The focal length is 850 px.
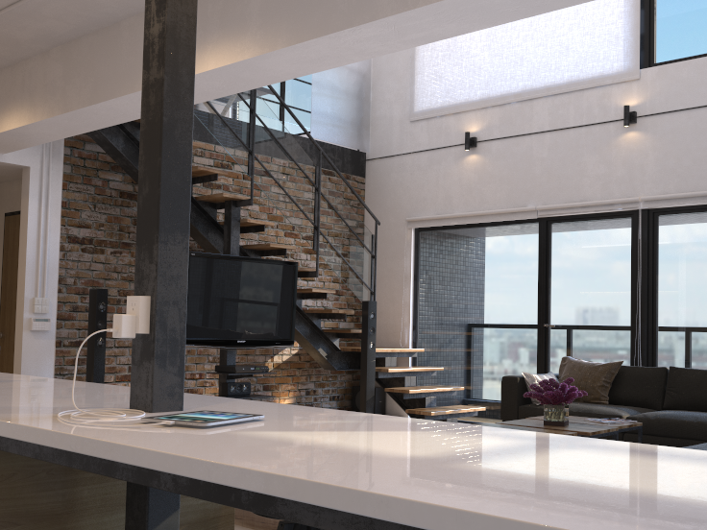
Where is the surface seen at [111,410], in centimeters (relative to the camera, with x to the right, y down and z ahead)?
(-62, 37, 219)

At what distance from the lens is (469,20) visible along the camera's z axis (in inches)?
140

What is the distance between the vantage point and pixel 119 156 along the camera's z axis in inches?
271

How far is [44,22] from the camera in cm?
502

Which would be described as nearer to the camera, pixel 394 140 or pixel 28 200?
pixel 28 200

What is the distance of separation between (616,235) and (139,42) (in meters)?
4.70

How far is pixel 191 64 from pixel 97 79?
306 centimetres

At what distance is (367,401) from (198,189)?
2552 mm

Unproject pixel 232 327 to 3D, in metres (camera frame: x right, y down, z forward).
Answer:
(-1.00, 0.52, 7.07)

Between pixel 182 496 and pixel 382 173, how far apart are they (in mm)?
7364

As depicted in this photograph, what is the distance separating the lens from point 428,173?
9.12 meters

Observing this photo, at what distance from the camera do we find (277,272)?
742 centimetres

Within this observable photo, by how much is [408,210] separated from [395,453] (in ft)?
25.7

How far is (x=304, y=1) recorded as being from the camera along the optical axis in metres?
3.89

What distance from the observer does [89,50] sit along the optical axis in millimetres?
5173

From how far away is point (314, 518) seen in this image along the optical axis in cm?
125

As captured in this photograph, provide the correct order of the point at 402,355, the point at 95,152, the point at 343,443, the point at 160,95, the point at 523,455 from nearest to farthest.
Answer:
the point at 523,455
the point at 343,443
the point at 160,95
the point at 95,152
the point at 402,355

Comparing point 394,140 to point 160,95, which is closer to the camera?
point 160,95

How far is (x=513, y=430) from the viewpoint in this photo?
6.33 feet

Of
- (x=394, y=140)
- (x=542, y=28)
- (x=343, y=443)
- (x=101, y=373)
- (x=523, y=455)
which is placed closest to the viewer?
(x=523, y=455)

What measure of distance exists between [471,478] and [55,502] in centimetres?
132

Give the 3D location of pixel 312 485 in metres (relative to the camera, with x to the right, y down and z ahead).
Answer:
(-0.06, 0.32, 1.24)

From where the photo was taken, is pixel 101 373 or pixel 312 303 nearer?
pixel 101 373
